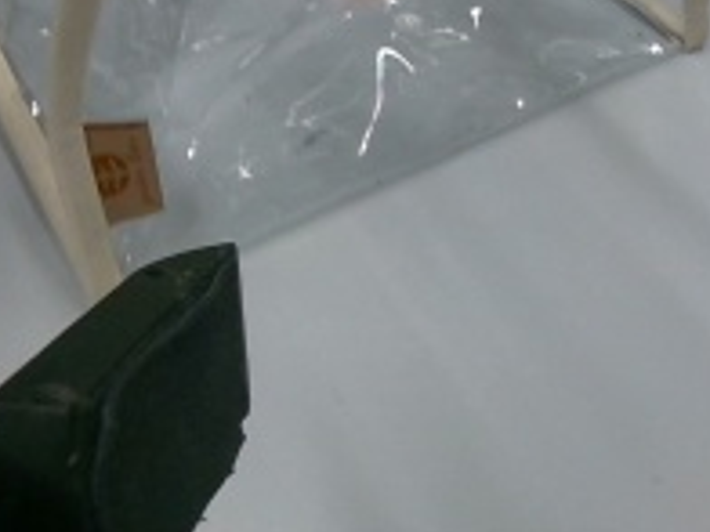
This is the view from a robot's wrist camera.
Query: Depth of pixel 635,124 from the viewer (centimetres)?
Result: 28.3
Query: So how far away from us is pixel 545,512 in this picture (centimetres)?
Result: 20.2
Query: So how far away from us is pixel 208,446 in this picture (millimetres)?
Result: 86
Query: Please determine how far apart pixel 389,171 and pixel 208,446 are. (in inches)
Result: 8.1
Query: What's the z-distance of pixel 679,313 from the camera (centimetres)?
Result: 23.2
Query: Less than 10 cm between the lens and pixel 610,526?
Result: no
